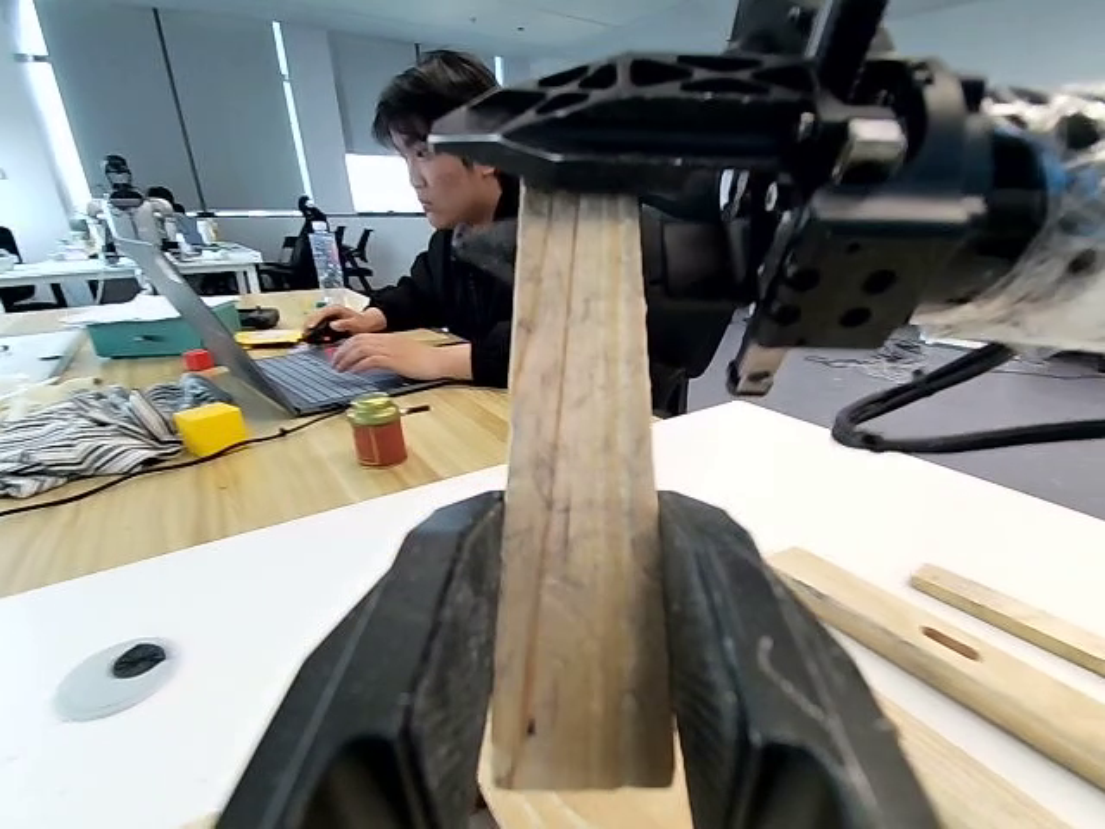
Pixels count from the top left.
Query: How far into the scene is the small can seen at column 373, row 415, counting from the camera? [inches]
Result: It's 21.3 inches away.
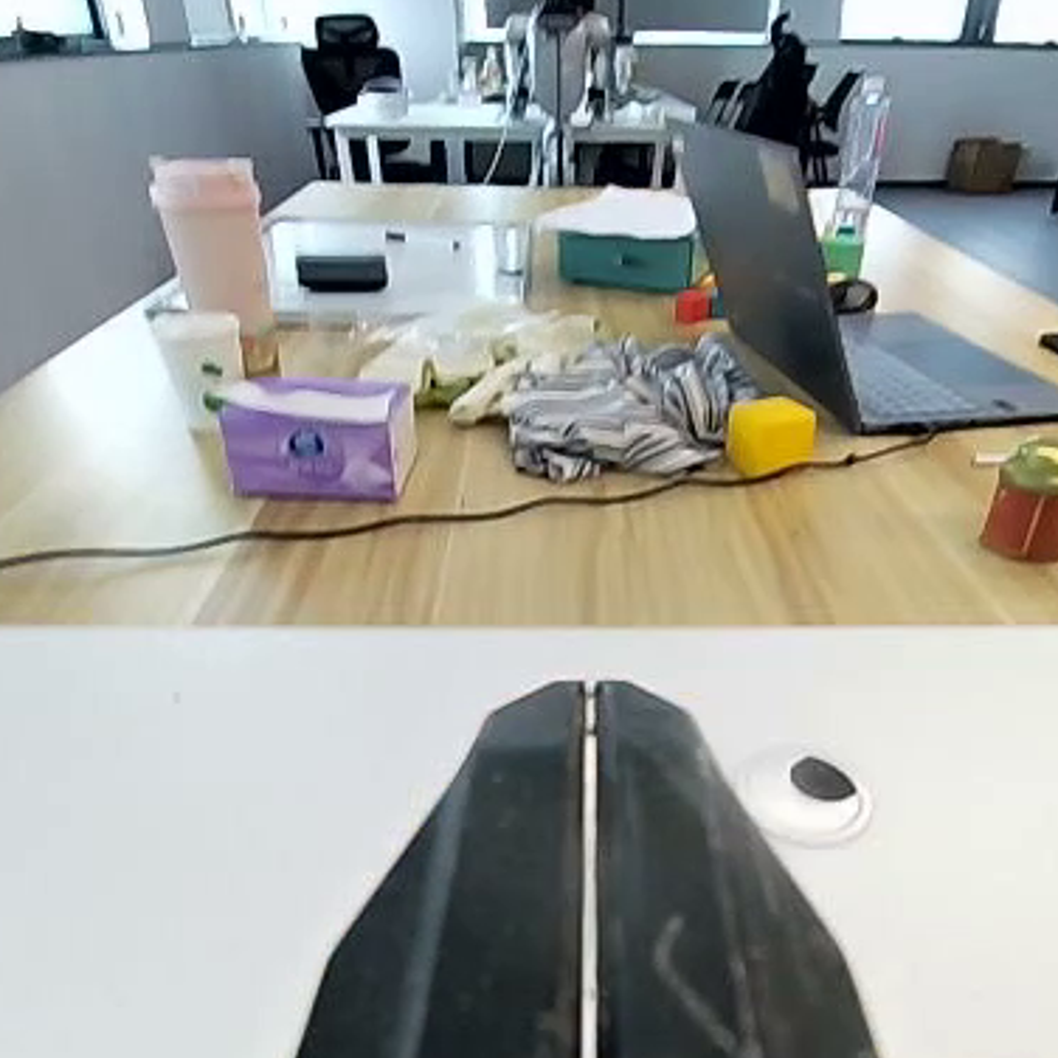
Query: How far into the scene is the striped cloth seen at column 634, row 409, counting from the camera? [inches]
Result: It's 26.1 inches away.
